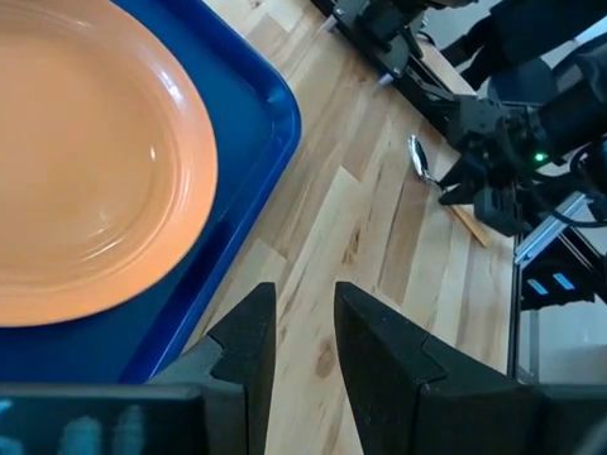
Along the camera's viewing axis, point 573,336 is two hundred seventy-one centimetres out.
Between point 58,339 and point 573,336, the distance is three hundred fifteen centimetres.
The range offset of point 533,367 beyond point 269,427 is two hundred one centimetres.
